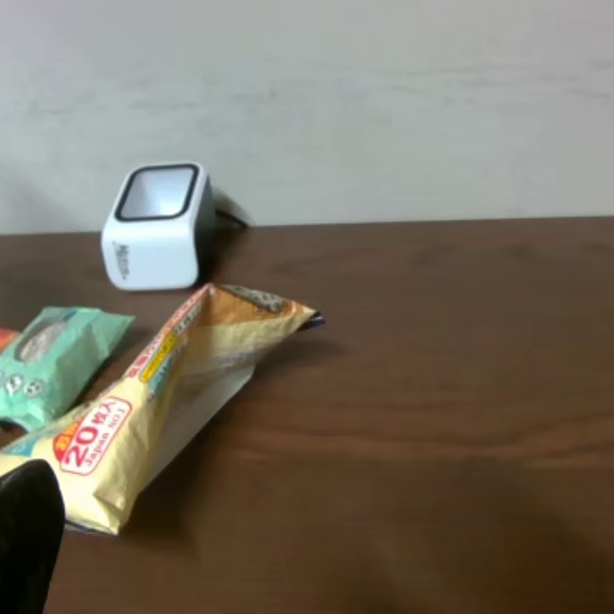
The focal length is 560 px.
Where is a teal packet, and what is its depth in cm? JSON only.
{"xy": [24, 391], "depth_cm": 35.5}
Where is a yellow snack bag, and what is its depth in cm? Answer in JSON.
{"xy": [191, 369], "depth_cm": 31.9}
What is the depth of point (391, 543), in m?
0.27
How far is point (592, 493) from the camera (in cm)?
28.6
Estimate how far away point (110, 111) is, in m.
0.59
